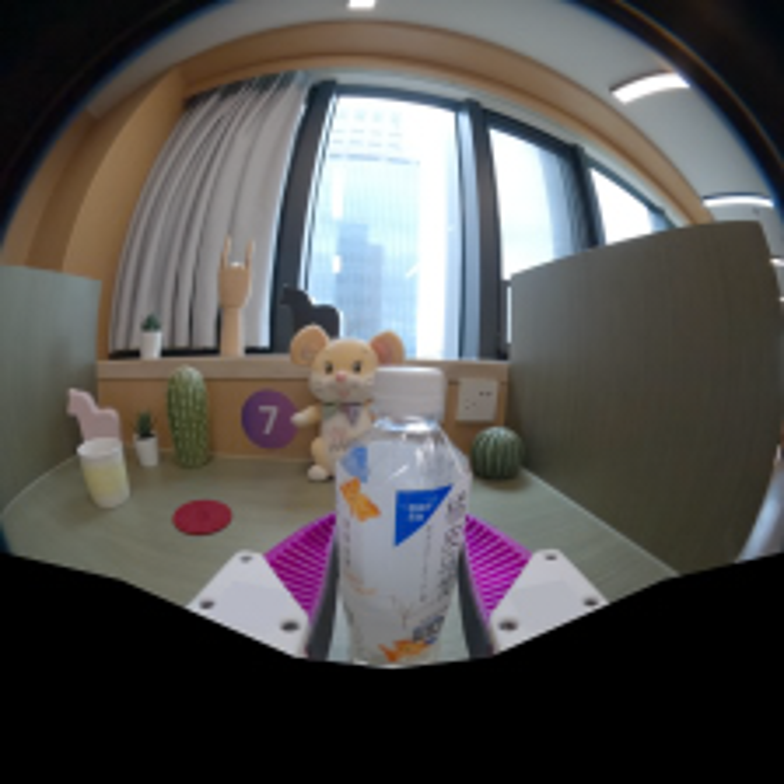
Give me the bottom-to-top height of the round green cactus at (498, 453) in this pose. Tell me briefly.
The round green cactus at (498, 453) stands 8.2 cm high.

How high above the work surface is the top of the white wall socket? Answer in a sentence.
The top of the white wall socket is 16.1 cm above the work surface.

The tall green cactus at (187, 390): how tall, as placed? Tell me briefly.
The tall green cactus at (187, 390) stands 17.0 cm high.

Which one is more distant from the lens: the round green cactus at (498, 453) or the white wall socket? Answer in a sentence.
Out of the round green cactus at (498, 453) and the white wall socket, the one further from the camera is the white wall socket.

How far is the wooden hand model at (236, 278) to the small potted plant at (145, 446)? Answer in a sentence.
distance from the wooden hand model at (236, 278) to the small potted plant at (145, 446) is roughly 40.7 cm

